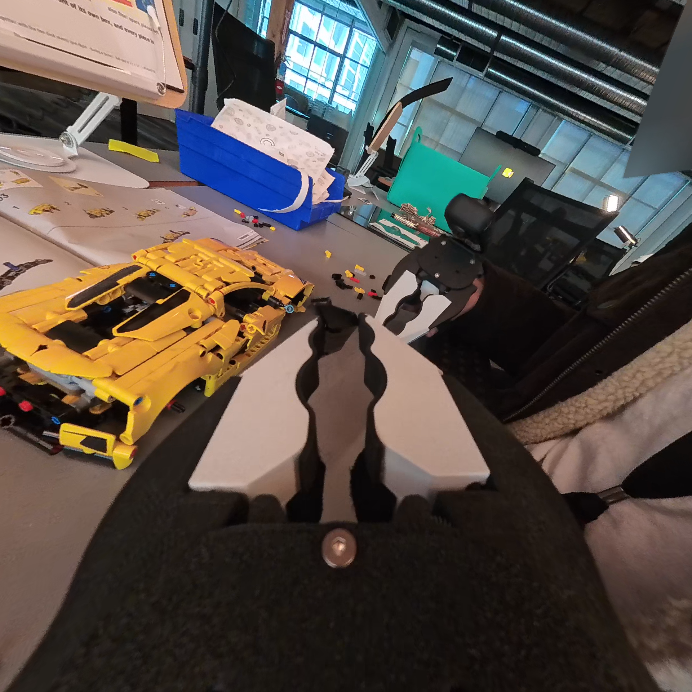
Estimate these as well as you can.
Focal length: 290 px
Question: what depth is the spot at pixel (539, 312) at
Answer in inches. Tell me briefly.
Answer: Maybe 15.8 inches.

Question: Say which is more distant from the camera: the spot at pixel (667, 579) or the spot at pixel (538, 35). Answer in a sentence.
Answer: The spot at pixel (538, 35) lies farther out.

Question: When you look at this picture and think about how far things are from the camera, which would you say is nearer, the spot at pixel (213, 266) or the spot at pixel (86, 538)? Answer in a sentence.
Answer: The closer one is the spot at pixel (86, 538).

